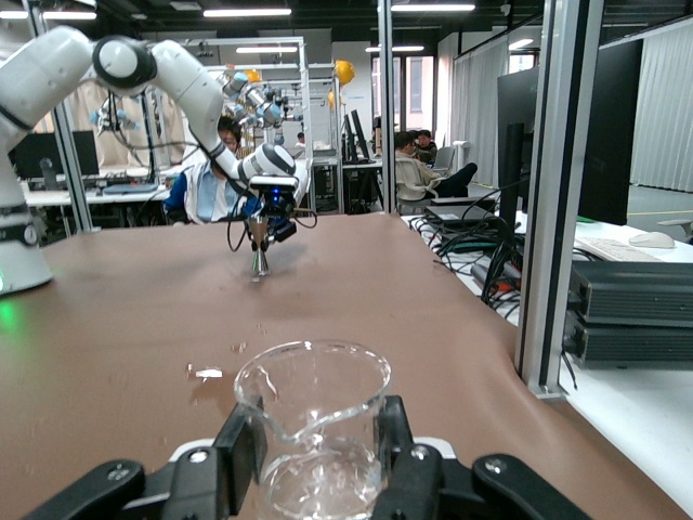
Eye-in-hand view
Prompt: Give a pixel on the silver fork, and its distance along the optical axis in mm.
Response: no silver fork visible

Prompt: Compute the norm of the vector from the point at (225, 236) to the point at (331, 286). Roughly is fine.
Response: roughly 624mm

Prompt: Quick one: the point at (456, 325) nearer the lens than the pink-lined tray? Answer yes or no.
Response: pink-lined tray not found

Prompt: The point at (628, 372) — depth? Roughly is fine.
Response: roughly 564mm

